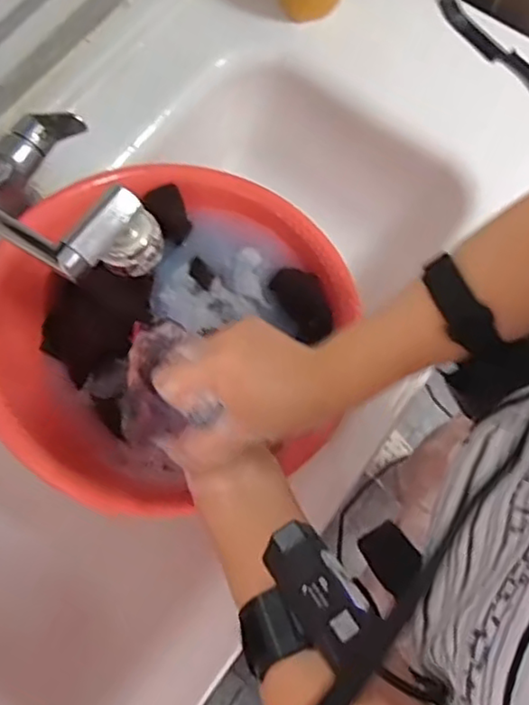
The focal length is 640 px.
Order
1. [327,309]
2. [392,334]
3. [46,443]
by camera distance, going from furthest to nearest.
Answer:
[327,309] → [46,443] → [392,334]

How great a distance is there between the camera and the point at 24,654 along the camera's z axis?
630mm

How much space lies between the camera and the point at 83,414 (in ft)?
2.136

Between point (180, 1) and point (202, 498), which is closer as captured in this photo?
point (202, 498)

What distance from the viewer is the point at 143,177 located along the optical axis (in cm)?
67.2

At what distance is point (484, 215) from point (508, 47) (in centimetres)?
20.0

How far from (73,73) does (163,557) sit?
557 millimetres

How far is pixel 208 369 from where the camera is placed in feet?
1.320

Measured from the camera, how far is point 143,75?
0.697m

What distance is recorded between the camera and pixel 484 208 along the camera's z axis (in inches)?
25.90

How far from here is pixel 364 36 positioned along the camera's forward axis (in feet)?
2.295

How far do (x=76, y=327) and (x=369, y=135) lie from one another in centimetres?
39.1

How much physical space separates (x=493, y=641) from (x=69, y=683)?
1.613 ft

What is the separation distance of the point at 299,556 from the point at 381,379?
0.396ft

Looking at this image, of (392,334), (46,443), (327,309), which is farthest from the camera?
(327,309)

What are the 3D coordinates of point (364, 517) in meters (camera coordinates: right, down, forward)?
(0.215, 0.349, 1.421)

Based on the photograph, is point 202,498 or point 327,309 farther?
point 327,309

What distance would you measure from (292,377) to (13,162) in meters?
0.350

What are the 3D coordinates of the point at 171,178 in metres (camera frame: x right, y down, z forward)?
(-0.102, -0.192, 0.678)

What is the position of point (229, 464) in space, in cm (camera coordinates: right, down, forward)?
(-2.3, 7.3, 43.4)

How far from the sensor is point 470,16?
684mm

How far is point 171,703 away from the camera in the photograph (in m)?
0.648

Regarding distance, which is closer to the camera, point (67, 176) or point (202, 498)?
point (202, 498)
